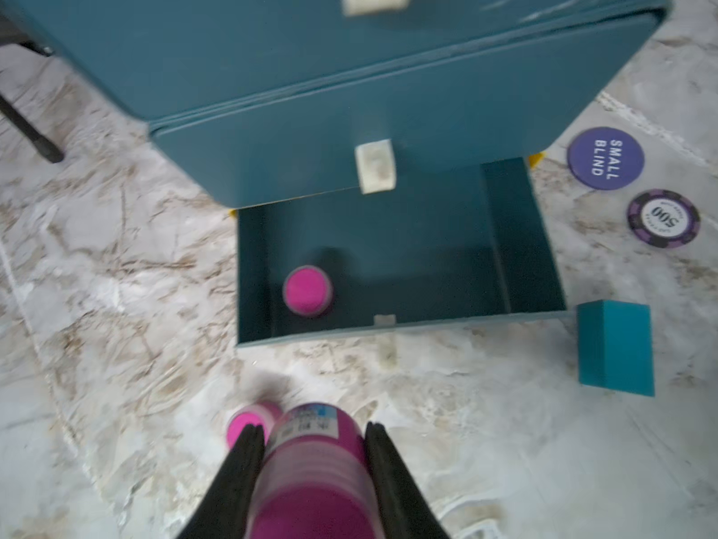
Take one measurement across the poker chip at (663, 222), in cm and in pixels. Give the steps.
Actual span ≈ 4.0 cm
Endpoints: (663, 189), (663, 247)
Apparent span = 247 - 189 = 58 px
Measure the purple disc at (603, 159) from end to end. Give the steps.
Actual span ≈ 4.9 cm
Endpoints: (582, 181), (629, 134)
Apparent span = sqrt((629 - 582)^2 + (181 - 134)^2) = 66 px
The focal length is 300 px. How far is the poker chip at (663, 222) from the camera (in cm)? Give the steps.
Depth = focal length * actual span / apparent span = 300 * 4.0 / 58 = 20.7 cm
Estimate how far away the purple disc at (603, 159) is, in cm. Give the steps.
Depth = focal length * actual span / apparent span = 300 * 4.9 / 66 = 22.3 cm
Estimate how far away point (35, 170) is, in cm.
34.5
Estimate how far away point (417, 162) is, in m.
0.157
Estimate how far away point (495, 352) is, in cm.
21.5
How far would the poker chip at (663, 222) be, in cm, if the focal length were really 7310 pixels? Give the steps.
Depth = focal length * actual span / apparent span = 7310 * 4.0 / 58 = 504.1 cm
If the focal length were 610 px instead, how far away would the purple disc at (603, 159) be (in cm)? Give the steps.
Depth = focal length * actual span / apparent span = 610 * 4.9 / 66 = 45.3 cm
